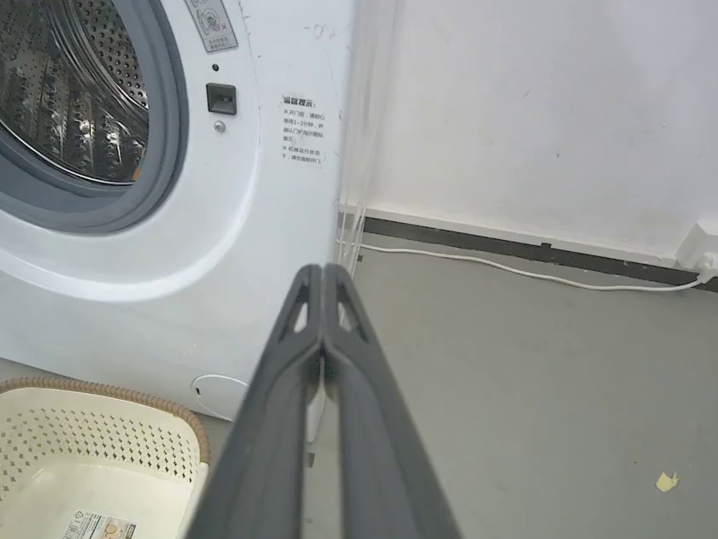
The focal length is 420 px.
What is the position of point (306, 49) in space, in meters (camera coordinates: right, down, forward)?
(-0.034, -0.138, 0.253)

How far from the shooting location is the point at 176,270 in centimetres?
42.1

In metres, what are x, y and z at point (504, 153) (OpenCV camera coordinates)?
(0.277, -0.225, 0.825)

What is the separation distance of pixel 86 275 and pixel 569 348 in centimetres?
78.8

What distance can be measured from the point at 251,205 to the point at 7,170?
32.9 cm

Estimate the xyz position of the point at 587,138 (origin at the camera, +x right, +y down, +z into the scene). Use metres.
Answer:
(0.414, -0.240, 0.793)

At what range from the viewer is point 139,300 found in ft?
1.429

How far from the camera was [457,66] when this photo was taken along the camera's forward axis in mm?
737

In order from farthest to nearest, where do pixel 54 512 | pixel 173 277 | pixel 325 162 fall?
1. pixel 54 512
2. pixel 173 277
3. pixel 325 162

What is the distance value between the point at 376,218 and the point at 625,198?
48.7 cm

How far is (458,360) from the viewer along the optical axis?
2.461 feet

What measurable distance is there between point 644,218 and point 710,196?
11.3 centimetres

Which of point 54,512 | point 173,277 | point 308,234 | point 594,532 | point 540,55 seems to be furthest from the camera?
point 540,55

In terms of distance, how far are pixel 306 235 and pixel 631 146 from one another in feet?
2.380

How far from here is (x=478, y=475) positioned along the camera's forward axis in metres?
0.609

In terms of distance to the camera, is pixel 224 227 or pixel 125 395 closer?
pixel 224 227

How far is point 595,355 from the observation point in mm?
795

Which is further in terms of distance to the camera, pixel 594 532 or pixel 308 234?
pixel 594 532

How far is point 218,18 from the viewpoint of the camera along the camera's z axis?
0.263 m

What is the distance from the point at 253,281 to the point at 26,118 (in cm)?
38.3

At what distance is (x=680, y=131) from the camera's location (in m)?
0.767

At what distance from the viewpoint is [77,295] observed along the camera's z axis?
0.452 metres
